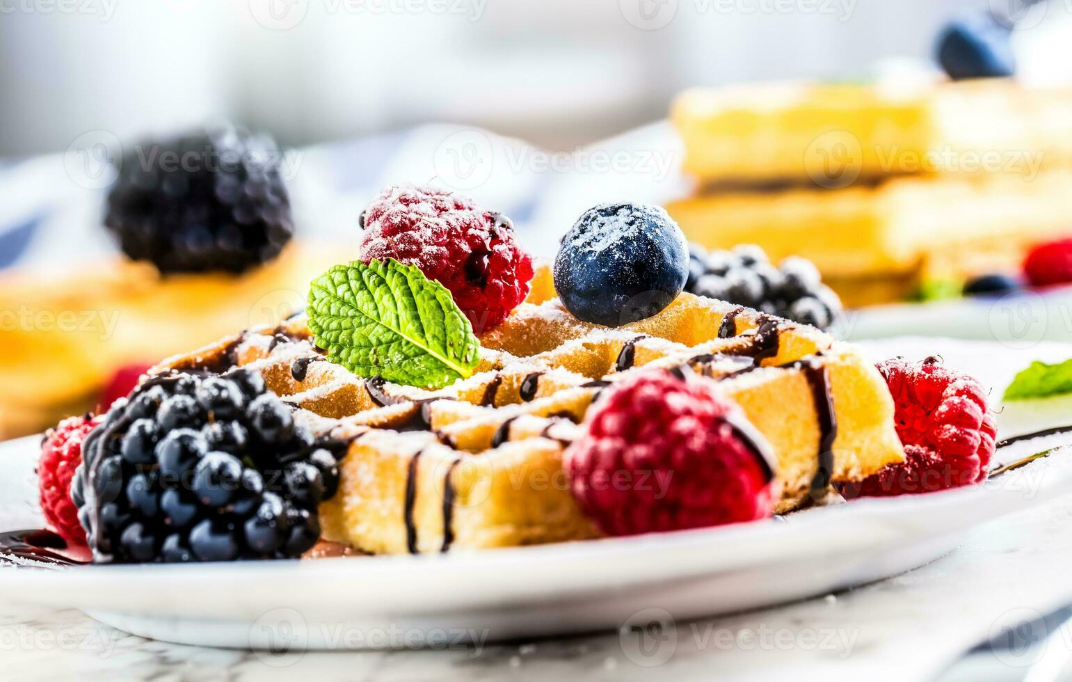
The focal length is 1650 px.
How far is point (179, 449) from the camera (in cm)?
18.4
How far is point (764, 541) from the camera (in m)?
0.165
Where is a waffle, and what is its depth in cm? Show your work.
Pixel: (540, 410)
Opposite edges: (160, 367), (883, 388)
Size in pixels = √((883 − 160)² + (388 − 367)²) = 723 px
True size ≈ 9.0 cm
Depth = focal length × true size / size in pixels = 1650 × 9.0 / 723 = 20.5 cm
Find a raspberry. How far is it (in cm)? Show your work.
Pixel: (668, 458)
Opposite edges: (567, 449), (769, 469)
Size in pixels = √((769 − 567)² + (469 − 449)²) = 203 px
True size ≈ 2.2 cm
Depth = focal length × true size / size in pixels = 1650 × 2.2 / 203 = 17.9 cm
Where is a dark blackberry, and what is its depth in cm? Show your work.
Pixel: (203, 474)
Opposite edges: (74, 483), (338, 468)
Size in pixels = √((338 − 74)² + (483 − 468)²) = 264 px
True size ≈ 3.0 cm
Depth = focal length × true size / size in pixels = 1650 × 3.0 / 264 = 18.8 cm
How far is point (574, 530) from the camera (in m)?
0.183
